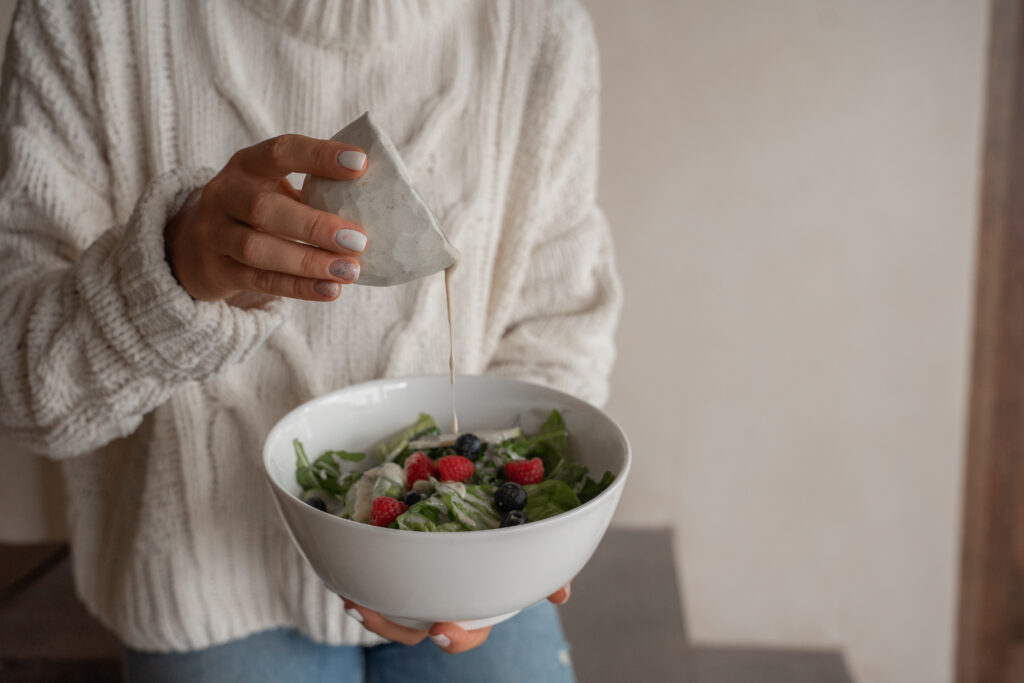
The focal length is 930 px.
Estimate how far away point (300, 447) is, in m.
0.61
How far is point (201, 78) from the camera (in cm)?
71.4
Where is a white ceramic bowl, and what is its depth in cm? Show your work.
Position in the image: (441, 556)
Opposite edges: (272, 488), (613, 510)
Span in the image = sqrt((613 - 272)^2 + (510 - 488)^2) = 342 px
Actual span: about 19.6 cm
Depth = focal length * actual span / span in the image = 930 * 19.6 / 342 = 53.3 cm
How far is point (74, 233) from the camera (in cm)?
68.5
